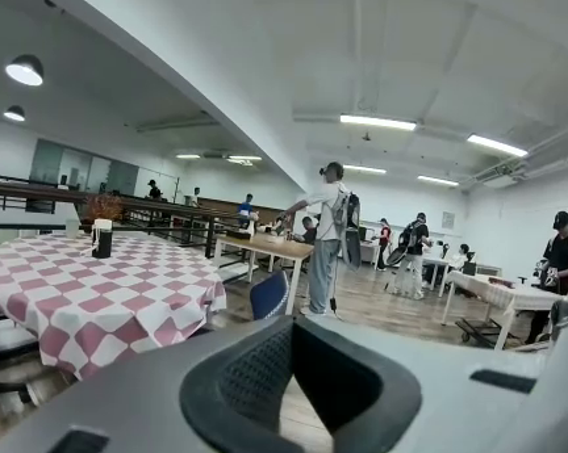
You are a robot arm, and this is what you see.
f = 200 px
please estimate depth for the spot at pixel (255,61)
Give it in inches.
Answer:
93.3 inches, roughly.
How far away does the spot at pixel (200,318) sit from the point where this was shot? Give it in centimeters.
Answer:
58.2 centimeters.
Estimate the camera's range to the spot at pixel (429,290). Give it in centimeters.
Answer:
About 375.4 centimeters.
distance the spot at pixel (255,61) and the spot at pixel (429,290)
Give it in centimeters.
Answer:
approx 555.9 centimeters
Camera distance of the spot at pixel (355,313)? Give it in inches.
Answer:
Roughly 92.9 inches.
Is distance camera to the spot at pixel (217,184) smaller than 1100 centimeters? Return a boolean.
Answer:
True
